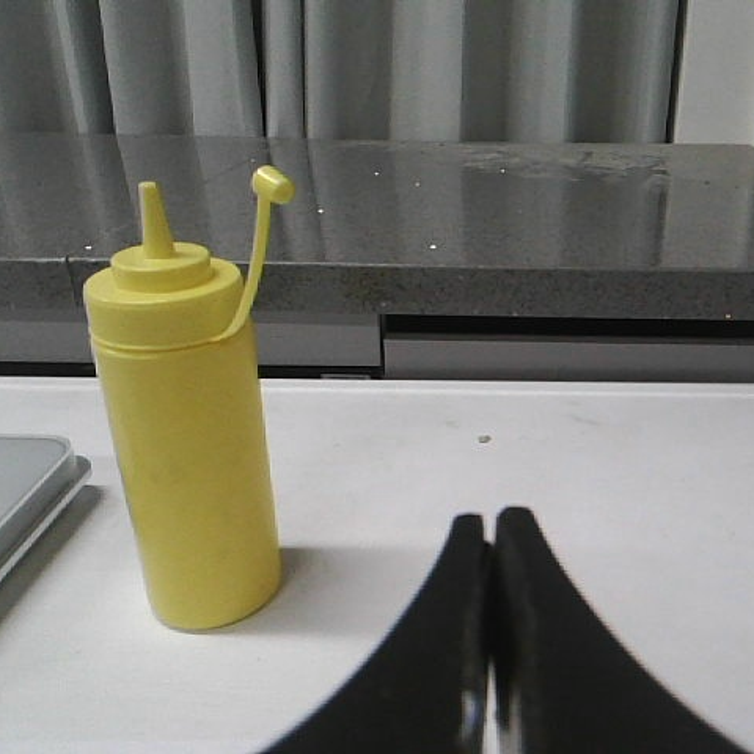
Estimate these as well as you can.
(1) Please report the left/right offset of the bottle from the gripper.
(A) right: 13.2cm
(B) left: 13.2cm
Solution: B
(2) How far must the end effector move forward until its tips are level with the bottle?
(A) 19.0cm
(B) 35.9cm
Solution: A
